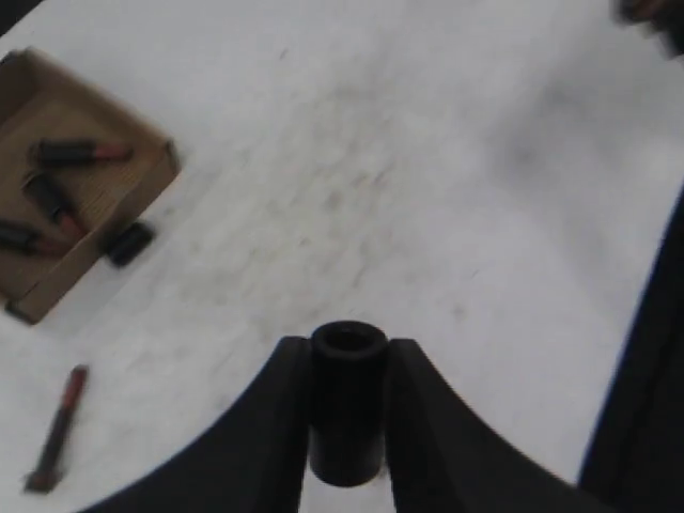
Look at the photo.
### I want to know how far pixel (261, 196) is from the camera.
Somewhere near 0.439 meters.

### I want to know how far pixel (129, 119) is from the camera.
Somewhere near 0.406 meters.

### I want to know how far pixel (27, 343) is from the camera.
Somewhere near 0.372 meters.

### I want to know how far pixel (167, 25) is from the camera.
Somewhere near 0.511 meters.

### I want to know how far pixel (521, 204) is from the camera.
Somewhere near 0.453 meters.

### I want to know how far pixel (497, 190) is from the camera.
Somewhere near 0.458 meters.

